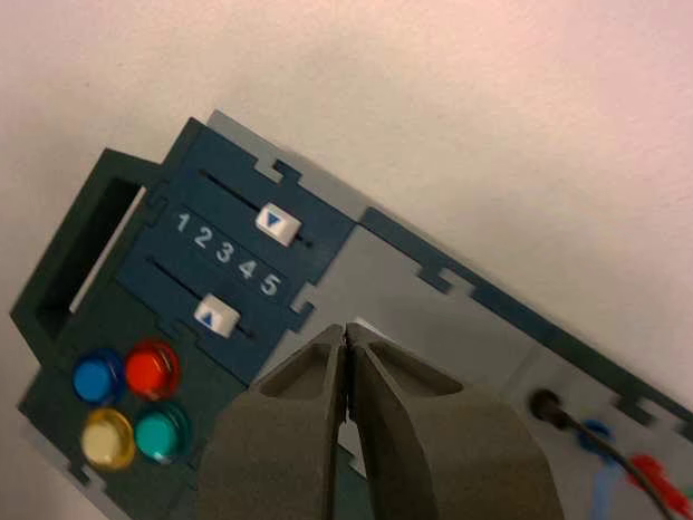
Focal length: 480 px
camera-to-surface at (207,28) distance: 34.8cm.
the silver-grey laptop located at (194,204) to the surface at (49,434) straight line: Not in frame.
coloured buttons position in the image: (152,367)
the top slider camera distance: 22.5cm.
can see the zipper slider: No.
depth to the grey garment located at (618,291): Not found.
